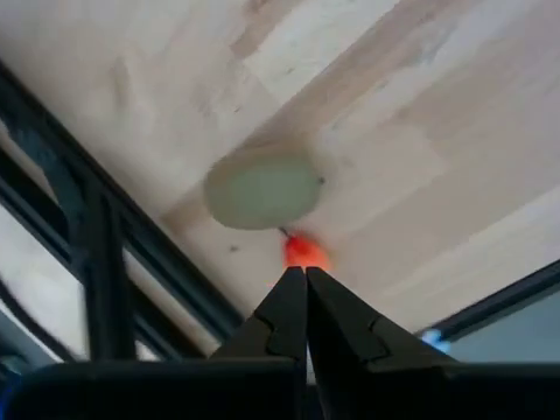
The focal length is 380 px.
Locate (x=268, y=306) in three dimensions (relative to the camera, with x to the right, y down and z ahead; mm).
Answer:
(-2, 20, 79)

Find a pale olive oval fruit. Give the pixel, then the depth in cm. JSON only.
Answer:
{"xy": [264, 191], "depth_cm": 26.4}

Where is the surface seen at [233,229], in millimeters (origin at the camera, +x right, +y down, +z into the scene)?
(-35, 14, 280)

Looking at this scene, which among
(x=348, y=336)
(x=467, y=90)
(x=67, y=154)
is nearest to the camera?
(x=348, y=336)

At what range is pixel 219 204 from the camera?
0.900ft

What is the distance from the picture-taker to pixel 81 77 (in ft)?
0.852

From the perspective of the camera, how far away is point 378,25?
0.703 ft

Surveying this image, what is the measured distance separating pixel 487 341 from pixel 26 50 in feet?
1.270

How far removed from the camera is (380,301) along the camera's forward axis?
0.276 m

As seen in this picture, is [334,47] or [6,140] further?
[6,140]

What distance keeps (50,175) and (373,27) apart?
22.9 cm

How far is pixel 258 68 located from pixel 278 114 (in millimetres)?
31

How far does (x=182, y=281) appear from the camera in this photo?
27.9cm

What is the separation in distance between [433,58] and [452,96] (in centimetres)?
2.4

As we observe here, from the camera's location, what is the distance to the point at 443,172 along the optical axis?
0.235 m

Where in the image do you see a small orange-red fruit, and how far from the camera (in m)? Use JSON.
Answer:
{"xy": [301, 250], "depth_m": 0.261}

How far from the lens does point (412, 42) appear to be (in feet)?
0.702

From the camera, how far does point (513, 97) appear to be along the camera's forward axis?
0.214 m
